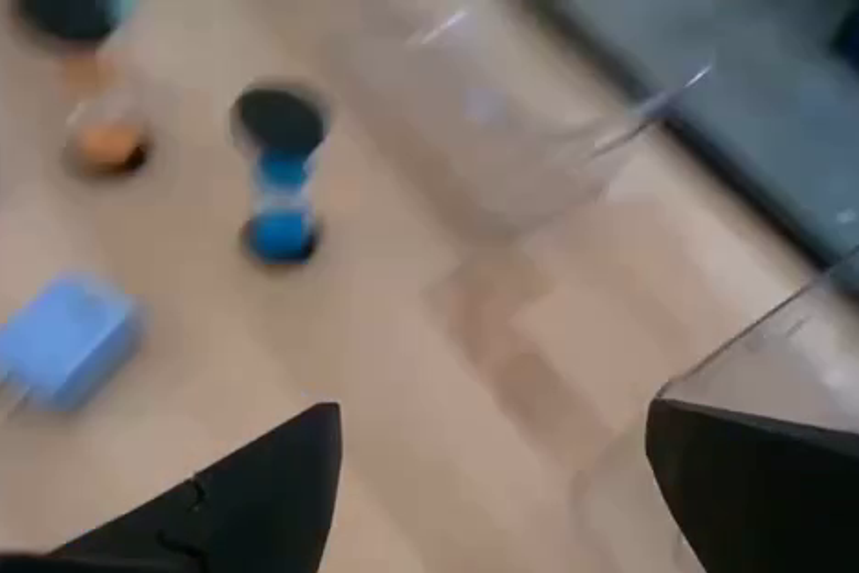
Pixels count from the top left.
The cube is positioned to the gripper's left.
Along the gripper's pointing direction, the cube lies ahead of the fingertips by 16.7 cm.
